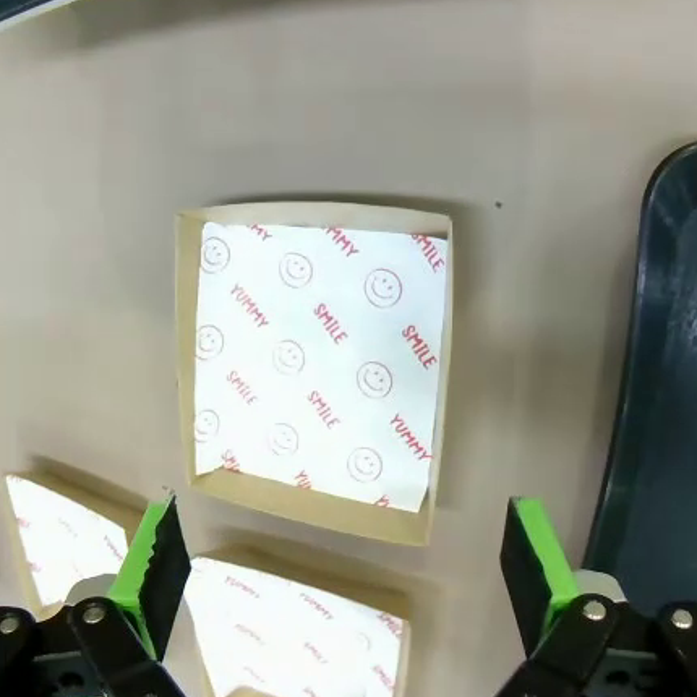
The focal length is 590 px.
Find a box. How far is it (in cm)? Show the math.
Location: (397, 525)
Opposite edges: (304, 521), (317, 203)
Span in the image = √((317 - 304)² + (521 - 203)²) = 318 px
Real span ≈ 15.0 cm
Depth = focal length · real span / span in the image = 590 · 15.0 / 318 = 27.8 cm
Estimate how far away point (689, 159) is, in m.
0.178
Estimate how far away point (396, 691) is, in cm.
31.5
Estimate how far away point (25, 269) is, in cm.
36.3
